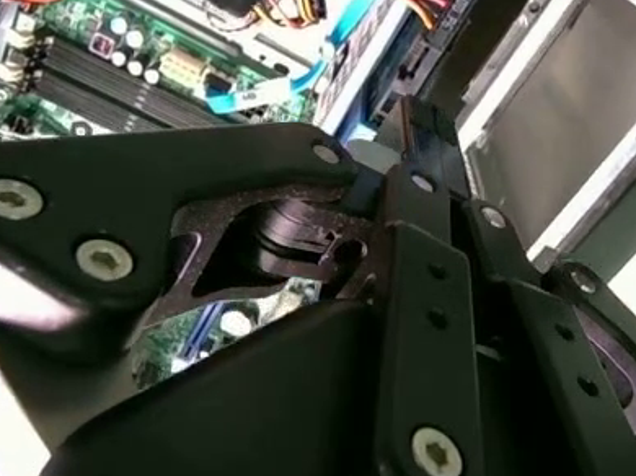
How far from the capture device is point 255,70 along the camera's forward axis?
1.135 feet

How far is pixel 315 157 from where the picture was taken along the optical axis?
0.112 metres

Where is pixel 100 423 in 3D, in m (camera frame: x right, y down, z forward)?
(-0.020, 0.017, 0.064)

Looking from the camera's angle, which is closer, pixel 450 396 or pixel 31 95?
pixel 450 396

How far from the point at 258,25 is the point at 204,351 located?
0.749 feet

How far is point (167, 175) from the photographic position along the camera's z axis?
89 mm

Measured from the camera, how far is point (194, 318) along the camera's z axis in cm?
44.5

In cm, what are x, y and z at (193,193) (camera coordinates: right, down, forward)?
(-1.7, -0.6, 8.9)

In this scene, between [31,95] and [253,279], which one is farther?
[31,95]

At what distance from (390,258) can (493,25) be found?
120mm

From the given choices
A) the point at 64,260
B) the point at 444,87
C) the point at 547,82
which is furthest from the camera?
the point at 547,82

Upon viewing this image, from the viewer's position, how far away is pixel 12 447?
71 millimetres

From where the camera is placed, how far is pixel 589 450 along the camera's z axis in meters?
0.074

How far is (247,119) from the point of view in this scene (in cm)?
35.3

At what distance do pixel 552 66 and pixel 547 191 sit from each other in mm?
87

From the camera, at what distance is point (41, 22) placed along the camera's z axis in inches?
13.27

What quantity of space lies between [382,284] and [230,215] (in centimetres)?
2.6

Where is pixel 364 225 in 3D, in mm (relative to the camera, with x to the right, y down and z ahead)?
(8, -2, 115)

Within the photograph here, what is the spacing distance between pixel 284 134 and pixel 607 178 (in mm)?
125

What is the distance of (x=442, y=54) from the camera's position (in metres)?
0.190

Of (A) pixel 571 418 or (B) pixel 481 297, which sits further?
(B) pixel 481 297

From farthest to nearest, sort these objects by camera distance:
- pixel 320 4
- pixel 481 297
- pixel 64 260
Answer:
pixel 320 4 > pixel 481 297 > pixel 64 260

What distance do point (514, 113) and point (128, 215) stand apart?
294 millimetres
